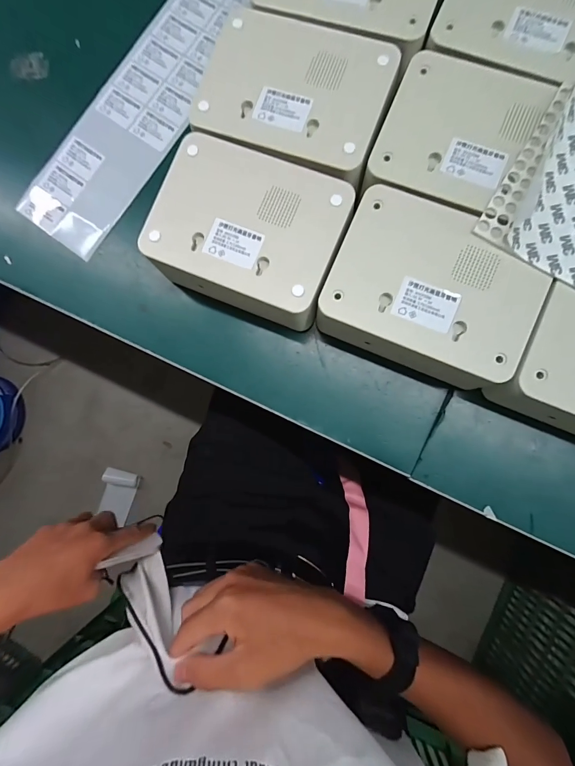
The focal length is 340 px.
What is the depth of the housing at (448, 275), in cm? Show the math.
Edge pixels: (339, 251), (533, 330)
Real span ~ 16.0 cm
Span in the image = sqrt((533 - 339)**2 + (330 - 251)**2) = 209 px
Depth = focal length * real span / span in the image = 340 * 16.0 / 209 = 26.0 cm
